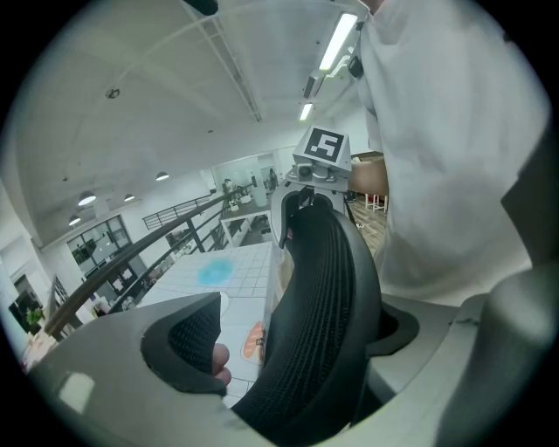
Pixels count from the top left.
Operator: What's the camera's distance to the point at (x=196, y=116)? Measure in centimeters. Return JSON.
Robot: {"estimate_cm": 289.8}
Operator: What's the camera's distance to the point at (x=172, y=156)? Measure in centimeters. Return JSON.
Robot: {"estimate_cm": 416.1}
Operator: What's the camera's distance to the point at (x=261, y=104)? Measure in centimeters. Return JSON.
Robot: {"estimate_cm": 315.4}
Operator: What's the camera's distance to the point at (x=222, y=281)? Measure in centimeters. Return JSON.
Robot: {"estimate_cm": 61.2}
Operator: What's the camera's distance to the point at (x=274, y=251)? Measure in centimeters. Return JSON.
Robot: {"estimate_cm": 87.8}
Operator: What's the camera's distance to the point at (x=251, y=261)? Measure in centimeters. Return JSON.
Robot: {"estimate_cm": 74.0}
